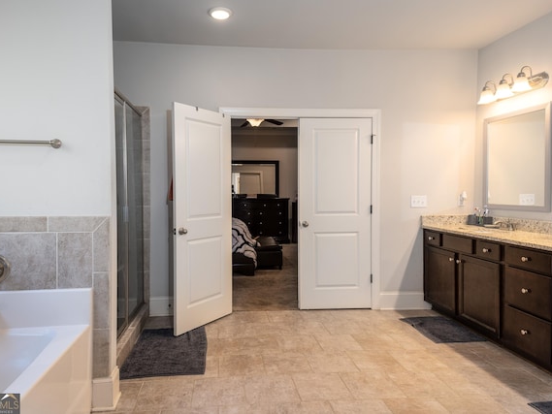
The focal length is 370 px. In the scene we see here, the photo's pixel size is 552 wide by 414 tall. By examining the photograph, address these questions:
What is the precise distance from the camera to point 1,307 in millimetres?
1960

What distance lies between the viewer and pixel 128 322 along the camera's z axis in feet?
9.76

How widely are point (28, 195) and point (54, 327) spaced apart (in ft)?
2.45

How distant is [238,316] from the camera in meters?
3.59

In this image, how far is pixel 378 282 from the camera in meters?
3.84

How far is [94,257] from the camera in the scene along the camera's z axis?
205cm

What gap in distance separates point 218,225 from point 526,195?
109 inches

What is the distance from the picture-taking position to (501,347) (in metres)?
2.89

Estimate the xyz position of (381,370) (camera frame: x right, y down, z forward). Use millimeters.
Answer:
(721, 1119, 2509)

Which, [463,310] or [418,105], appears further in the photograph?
[418,105]

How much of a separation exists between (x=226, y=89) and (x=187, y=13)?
2.74 feet

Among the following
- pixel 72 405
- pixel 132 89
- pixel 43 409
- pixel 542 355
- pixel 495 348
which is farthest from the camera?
pixel 132 89

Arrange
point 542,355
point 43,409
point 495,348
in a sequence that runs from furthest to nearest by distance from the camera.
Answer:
point 495,348 > point 542,355 > point 43,409

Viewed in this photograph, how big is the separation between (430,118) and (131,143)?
9.75ft

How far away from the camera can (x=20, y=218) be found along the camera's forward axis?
6.57 feet

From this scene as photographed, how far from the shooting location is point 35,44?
1997mm

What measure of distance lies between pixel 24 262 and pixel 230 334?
171 cm

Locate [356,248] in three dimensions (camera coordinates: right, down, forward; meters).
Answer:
(0.84, 0.43, 3.83)

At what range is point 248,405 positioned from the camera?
2074mm

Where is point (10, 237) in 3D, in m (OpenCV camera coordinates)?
(-1.47, 0.17, 1.99)

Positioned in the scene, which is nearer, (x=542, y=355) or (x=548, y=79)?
(x=542, y=355)

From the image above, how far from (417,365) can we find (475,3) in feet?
9.04

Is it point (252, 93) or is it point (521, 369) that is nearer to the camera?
point (521, 369)
